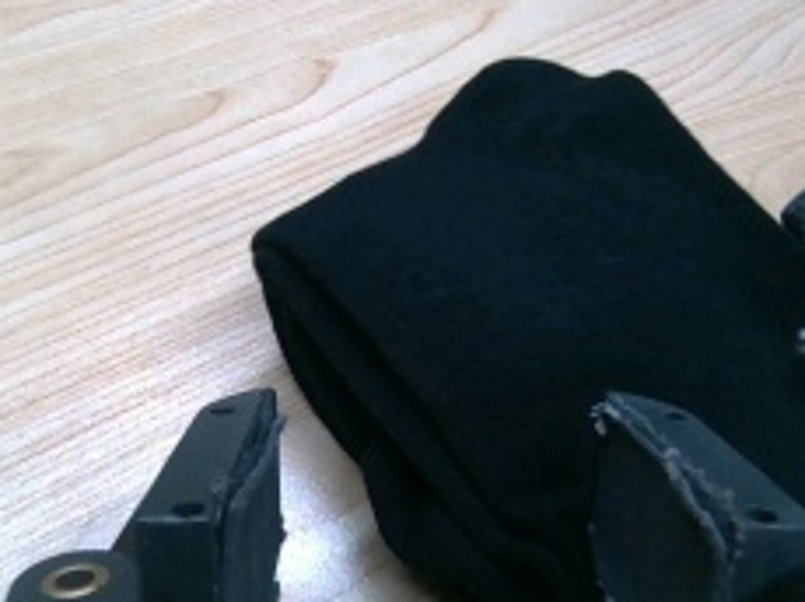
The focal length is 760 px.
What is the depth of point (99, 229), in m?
0.161
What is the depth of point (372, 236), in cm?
12.0
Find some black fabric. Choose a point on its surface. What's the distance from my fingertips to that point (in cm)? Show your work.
Where the fingertips would meet: at (429, 460), depth ~ 11.4 cm
Black fabric: at (540, 264), depth ~ 11.0 cm
Ahead = object depth - fingertip depth = 11.0 - 11.4 = -0.4 cm
Right of the fingertips ~ 1.6 cm
Down from the fingertips ~ -2.9 cm
Distance = sqrt(ahead**2 + right**2 + down**2) = sqrt((-0.4)**2 + 1.6**2 + (-2.9)**2) = 3.3 cm
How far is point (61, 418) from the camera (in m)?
0.133
